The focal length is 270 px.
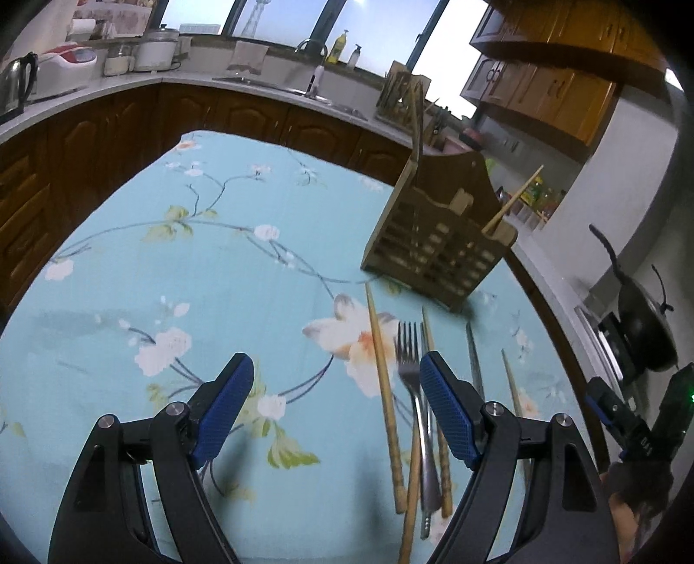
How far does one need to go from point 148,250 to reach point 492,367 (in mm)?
406

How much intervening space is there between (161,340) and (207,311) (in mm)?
47

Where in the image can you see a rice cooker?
(65,67)

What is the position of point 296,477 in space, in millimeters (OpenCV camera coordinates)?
(-24, 122, 137)

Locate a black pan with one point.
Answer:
(642,321)

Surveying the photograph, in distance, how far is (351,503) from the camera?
13.4cm

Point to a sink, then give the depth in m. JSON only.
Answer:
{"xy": [304, 89], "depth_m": 1.353}

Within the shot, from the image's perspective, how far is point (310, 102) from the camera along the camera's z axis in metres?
1.014

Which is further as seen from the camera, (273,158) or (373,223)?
(273,158)

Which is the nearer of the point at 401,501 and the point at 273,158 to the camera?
the point at 401,501

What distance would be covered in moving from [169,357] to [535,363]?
475 mm

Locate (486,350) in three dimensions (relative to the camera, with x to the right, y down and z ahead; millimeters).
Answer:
(197, 84, 300)

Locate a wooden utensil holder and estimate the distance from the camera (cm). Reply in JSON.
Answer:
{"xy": [438, 243], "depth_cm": 27.9}

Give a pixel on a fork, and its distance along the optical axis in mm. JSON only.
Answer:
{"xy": [412, 386], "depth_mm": 222}

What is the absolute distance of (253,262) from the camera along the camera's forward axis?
0.844 ft

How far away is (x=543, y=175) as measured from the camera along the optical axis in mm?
1001

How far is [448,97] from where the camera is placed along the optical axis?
4.802 ft

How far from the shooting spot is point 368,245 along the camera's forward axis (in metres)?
0.336

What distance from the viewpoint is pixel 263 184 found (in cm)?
37.9

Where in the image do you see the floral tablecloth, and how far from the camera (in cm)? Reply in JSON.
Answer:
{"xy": [208, 269], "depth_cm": 22.8}

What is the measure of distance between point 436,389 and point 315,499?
0.374 feet

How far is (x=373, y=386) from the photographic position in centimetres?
21.0

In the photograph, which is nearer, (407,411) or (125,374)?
(125,374)
